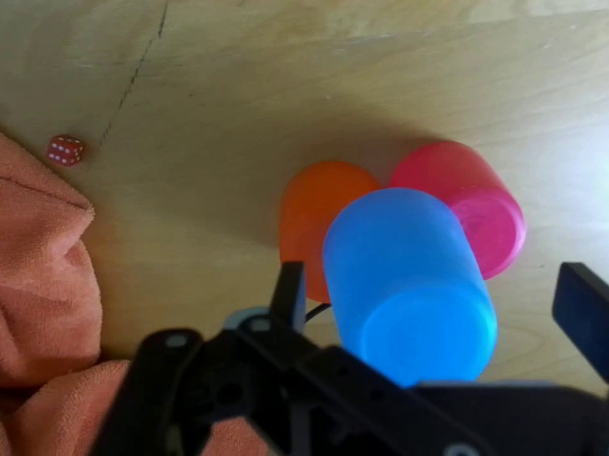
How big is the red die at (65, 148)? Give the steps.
True size: about 2.0 cm
Endpoints: (61, 165), (70, 135)
Apparent size = sqrt((70 - 61)^2 + (165 - 135)^2) = 31 px
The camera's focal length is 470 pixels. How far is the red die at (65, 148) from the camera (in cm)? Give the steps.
Distance from the camera = focal length * true size / apparent size = 470 * 2.0 / 31 = 30.3 cm
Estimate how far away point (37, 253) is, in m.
0.29
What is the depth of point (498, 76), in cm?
29.8
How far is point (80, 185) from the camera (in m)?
0.32
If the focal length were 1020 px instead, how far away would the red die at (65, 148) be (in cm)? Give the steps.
Distance from the camera = focal length * true size / apparent size = 1020 * 2.0 / 31 = 65.8 cm
